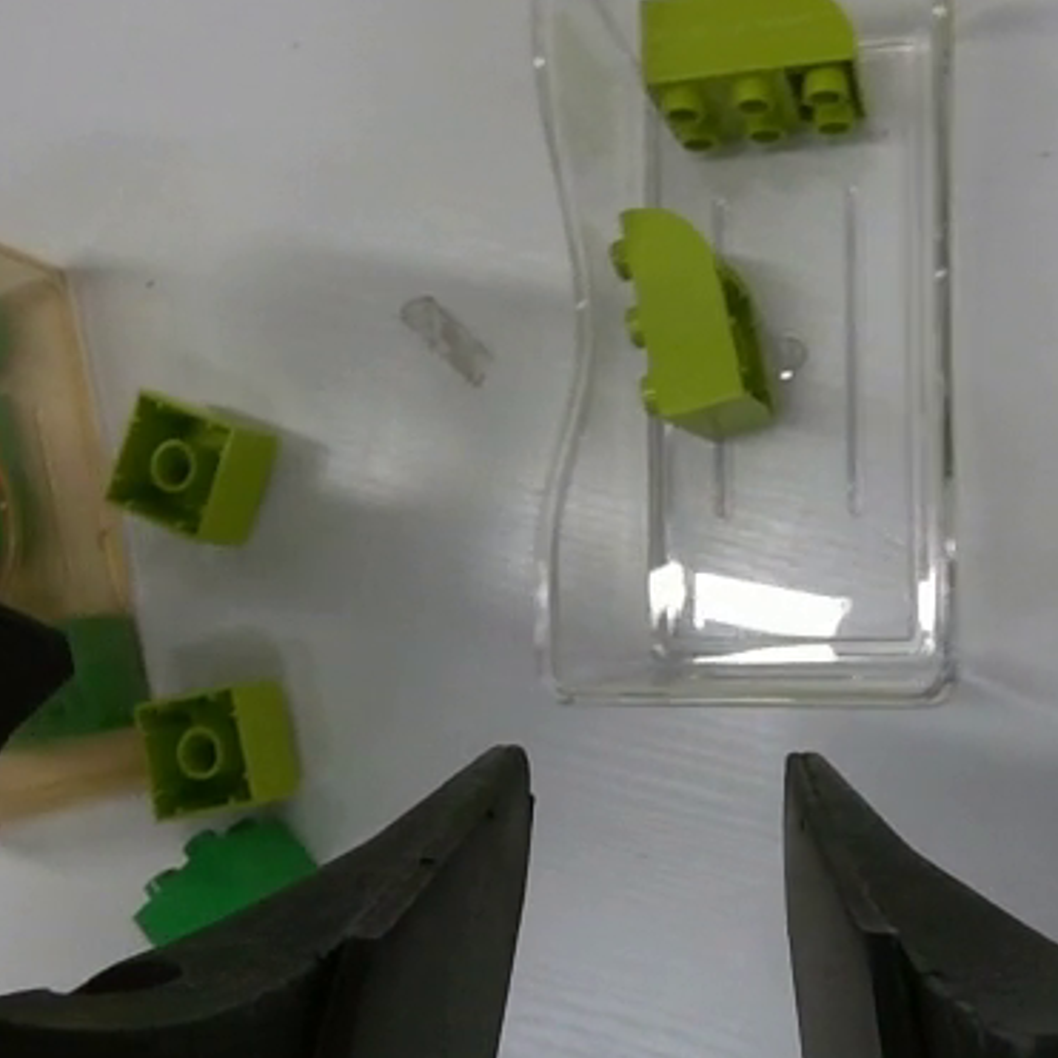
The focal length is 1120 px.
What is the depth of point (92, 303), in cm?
31.7
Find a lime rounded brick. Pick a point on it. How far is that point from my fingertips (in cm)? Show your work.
Where the fingertips would meet: pixel (651, 777), depth ≈ 14.9 cm
Lime rounded brick: pixel (192, 471), depth ≈ 28.5 cm
Ahead = object depth - fingertip depth = 28.5 - 14.9 = 13.6 cm
Right of the fingertips ≈ -12.3 cm
Down from the fingertips ≈ -6.0 cm
Total distance = √(ahead² + right² + down²) = √(13.6² + (-12.3)² + (-6.0)²) = 19.3 cm
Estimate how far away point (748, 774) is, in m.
0.28
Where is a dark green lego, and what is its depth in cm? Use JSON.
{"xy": [235, 868], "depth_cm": 28.0}
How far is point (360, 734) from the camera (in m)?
0.30
